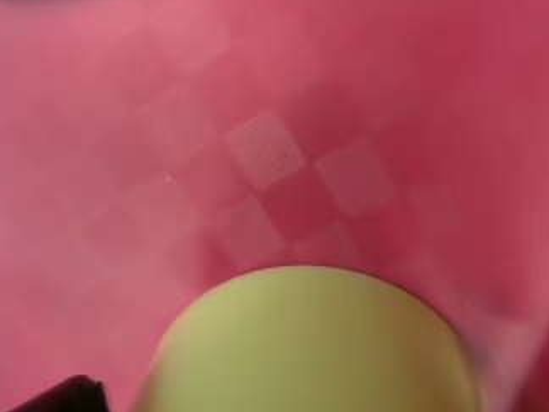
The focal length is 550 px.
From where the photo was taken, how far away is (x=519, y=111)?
9.2 centimetres

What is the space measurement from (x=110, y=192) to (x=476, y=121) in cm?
7.3

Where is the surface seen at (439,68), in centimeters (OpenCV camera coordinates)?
(2.9, -2.4, 9.3)

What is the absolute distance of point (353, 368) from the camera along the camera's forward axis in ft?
0.278

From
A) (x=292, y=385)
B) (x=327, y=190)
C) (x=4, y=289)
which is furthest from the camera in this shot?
(x=4, y=289)

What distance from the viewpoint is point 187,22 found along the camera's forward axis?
10.0cm

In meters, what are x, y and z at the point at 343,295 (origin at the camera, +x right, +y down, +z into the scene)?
(0.013, 0.017, 0.101)

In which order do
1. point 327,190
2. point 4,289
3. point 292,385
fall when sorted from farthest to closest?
point 4,289 → point 327,190 → point 292,385

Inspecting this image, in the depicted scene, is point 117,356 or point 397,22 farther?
point 117,356

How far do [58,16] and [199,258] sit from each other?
0.173 feet

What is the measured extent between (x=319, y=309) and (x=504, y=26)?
58mm

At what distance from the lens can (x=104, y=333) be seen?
12.8cm

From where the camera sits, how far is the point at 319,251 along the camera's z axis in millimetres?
110

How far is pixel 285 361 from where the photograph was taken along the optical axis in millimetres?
86

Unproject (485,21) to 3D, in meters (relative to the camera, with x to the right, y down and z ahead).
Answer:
(0.035, -0.031, 0.089)

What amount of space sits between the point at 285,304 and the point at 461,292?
0.036 metres

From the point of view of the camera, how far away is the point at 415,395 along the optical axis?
8.5cm

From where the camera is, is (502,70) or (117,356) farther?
(117,356)

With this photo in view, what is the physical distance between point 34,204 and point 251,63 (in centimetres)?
5.6

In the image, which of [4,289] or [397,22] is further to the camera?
[4,289]

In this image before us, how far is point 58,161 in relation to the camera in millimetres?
115

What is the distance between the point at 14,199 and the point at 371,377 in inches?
3.27

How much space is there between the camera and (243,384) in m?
0.083
